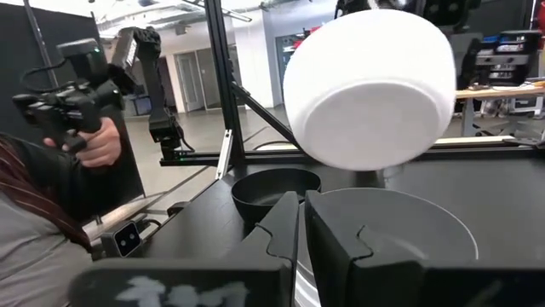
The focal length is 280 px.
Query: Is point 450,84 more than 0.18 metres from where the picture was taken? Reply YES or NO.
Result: YES.
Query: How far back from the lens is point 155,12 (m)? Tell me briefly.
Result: The depth is 4.59 metres.
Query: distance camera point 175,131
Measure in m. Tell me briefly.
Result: I'd say 0.85 metres.
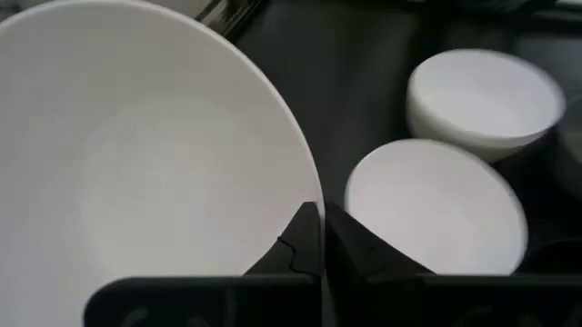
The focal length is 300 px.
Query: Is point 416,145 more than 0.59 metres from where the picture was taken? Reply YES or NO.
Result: NO.
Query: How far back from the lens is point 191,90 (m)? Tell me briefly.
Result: The depth is 0.13 metres.
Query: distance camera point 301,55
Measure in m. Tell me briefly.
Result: I'd say 0.53 metres.
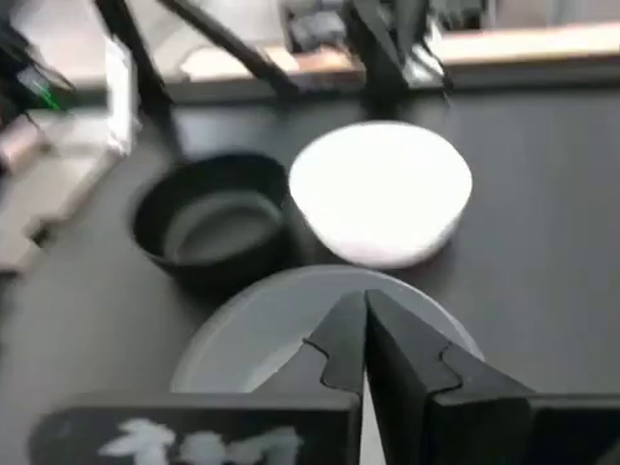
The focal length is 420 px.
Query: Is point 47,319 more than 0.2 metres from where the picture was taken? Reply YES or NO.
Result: YES.
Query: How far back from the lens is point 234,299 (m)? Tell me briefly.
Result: The depth is 0.39 metres.
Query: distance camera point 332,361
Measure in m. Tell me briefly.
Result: I'd say 0.07 metres.
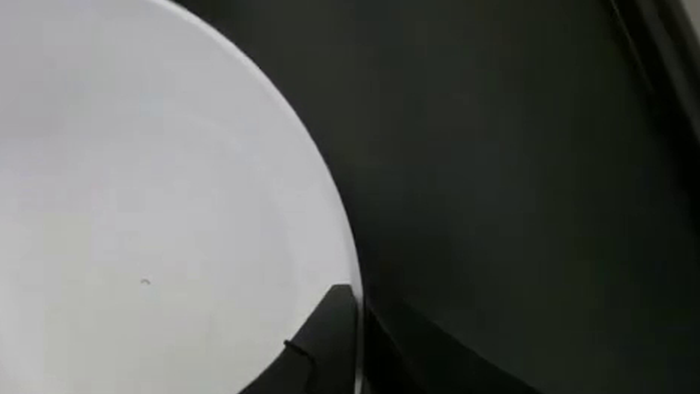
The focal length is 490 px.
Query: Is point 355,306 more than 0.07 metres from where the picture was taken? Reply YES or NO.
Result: YES.
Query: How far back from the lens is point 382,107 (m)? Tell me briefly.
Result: The depth is 0.31 metres.
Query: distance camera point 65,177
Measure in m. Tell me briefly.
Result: I'd say 0.15 metres.
